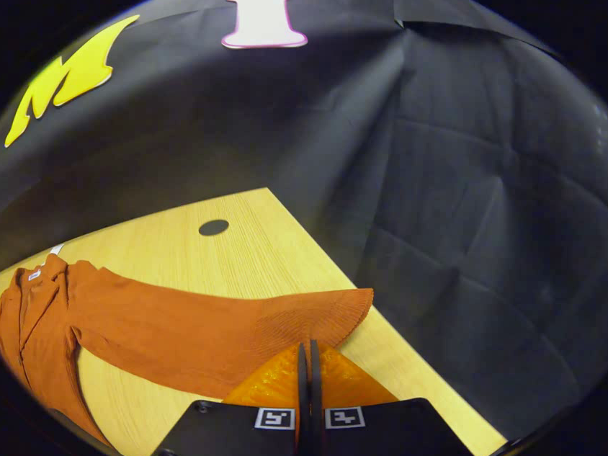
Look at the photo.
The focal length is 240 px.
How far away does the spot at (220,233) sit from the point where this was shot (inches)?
14.0 inches
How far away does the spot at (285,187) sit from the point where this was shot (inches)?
21.2 inches
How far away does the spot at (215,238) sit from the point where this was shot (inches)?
13.4 inches
